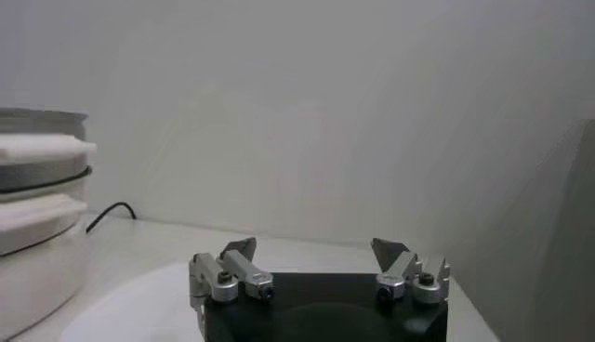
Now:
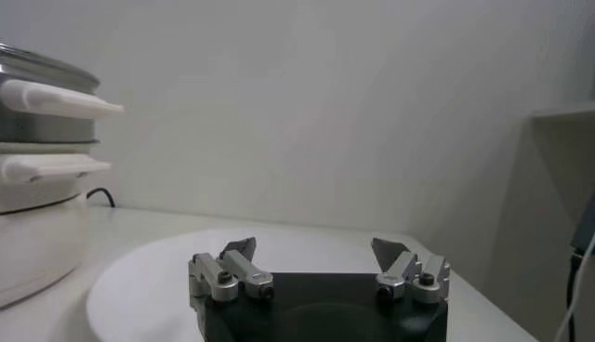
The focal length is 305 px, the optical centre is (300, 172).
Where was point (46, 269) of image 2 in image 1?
[31, 309]
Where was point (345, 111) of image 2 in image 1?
[361, 117]
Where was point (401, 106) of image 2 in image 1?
[425, 109]
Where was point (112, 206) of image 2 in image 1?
[134, 218]
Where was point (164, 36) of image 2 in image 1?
[172, 49]
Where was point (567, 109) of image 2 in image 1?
out of view
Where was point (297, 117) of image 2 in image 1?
[309, 126]
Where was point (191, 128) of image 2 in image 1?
[203, 141]
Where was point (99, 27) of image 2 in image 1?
[113, 44]
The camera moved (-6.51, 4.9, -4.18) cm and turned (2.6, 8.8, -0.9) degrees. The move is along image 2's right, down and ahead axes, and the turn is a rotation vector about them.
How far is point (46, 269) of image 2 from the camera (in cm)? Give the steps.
Match in image 1: (31, 309)
Lens distortion: small
With the camera's turn undone = (31, 309) rotated by (-2.6, -8.8, 0.9) degrees = (-78, 346)
Shift in x = -78 - 46 = -124 px
Pixels from centre = -78 - 300 = -378 px
Depth = (focal length * move right - pixels from centre * move ahead) / shift = (305 * (-6.51) - (-378) * (-4.18)) / (-124) = (-1985.55 - 1580.04) / (-124) = -3565.59 / (-124) = 28.8 cm
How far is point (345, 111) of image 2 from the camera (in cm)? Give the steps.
Match in image 1: (361, 117)
Lens distortion: small
With the camera's turn undone = (361, 117) rotated by (-2.6, -8.8, 0.9) degrees = (314, 133)
Shift in x = 314 - 345 = -31 px
Pixels from centre = 314 - 300 = 14 px
Depth = (focal length * move right - pixels from centre * move ahead) / shift = (305 * (-6.51) - 14 * (-4.18)) / (-31) = (-1985.55 - (-58.52)) / (-31) = -1927.03 / (-31) = 62.2 cm
